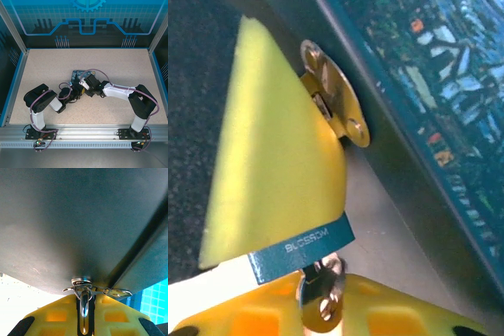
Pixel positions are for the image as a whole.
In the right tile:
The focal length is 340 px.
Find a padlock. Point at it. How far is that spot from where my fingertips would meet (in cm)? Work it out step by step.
Where the fingertips would meet: at (323, 290), depth ≈ 9.3 cm
Padlock: at (322, 301), depth ≈ 7.7 cm
Forward = object depth − fingertip depth = 7.7 − 9.3 = -1.6 cm
Right of the fingertips ≈ 0.0 cm
Down from the fingertips ≈ -0.3 cm
Distance = √(forward² + right² + down²) = √((-1.6)² + 0.0² + (-0.3)²) = 1.6 cm
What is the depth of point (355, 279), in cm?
8.5
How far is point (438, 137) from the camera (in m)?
0.070
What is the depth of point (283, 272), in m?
0.068
